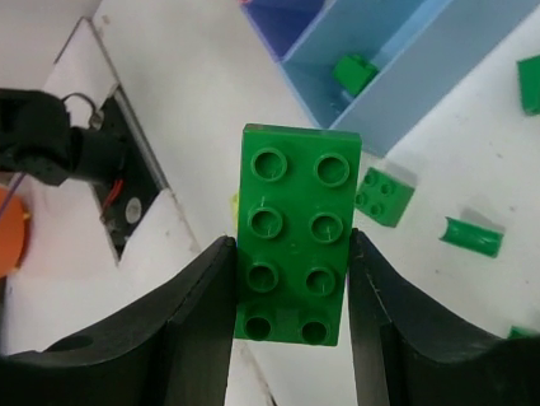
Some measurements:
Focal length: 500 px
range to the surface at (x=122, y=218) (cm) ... 61.2
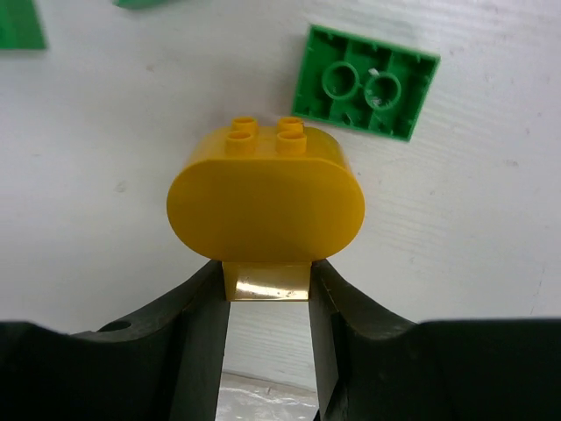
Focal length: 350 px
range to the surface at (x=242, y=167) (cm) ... 10.4
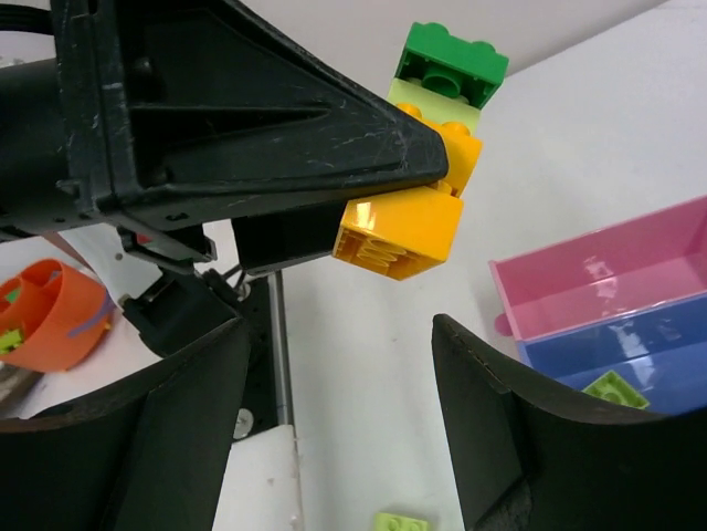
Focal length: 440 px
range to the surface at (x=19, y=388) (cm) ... 62.3
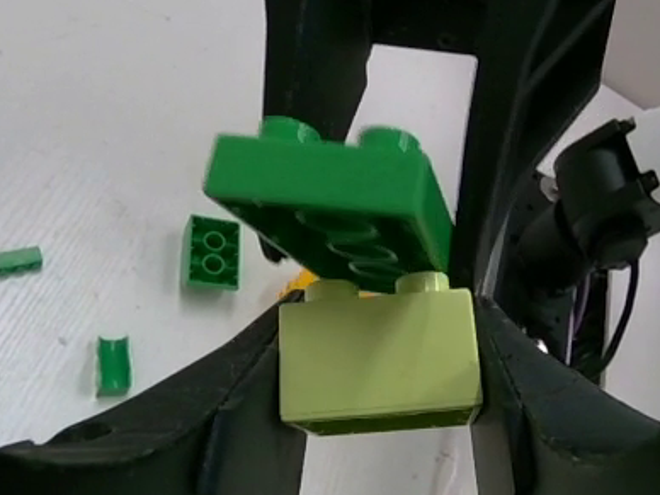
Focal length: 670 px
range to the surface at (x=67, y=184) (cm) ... 43.0
